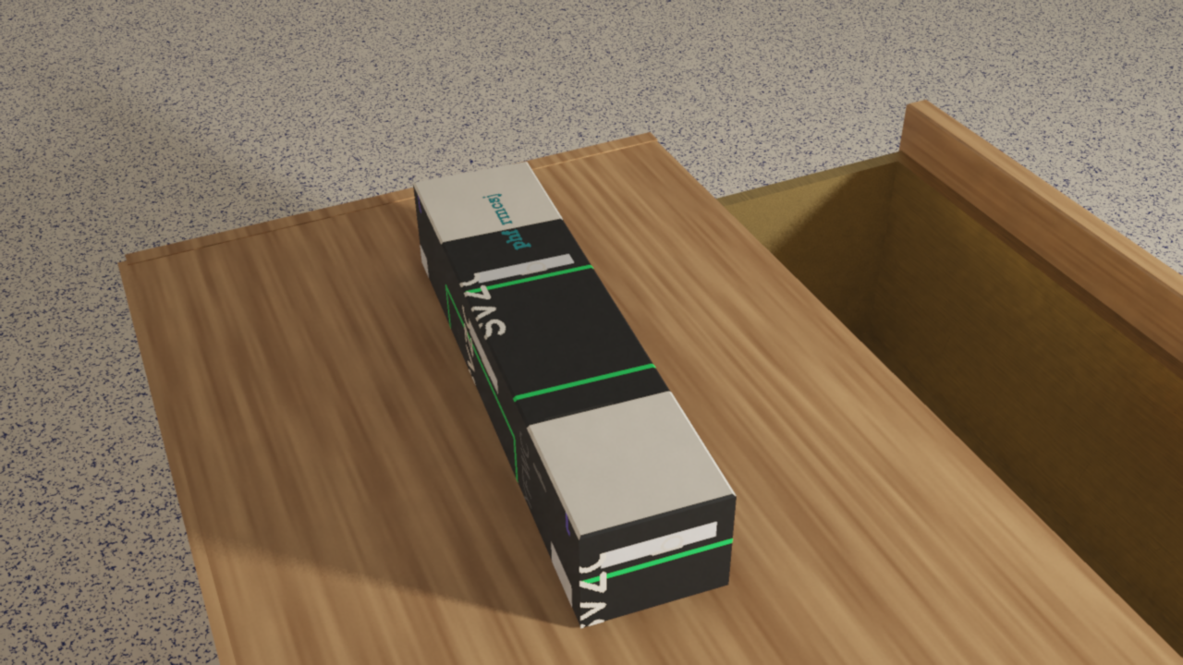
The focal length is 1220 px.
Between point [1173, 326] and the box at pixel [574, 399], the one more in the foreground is the box at pixel [574, 399].
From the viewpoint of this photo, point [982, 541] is 14.3 inches away.
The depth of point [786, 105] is 48.2 inches.
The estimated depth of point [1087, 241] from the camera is 20.3 inches.
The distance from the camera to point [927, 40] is 52.9 inches.
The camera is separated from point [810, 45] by 52.5 inches.
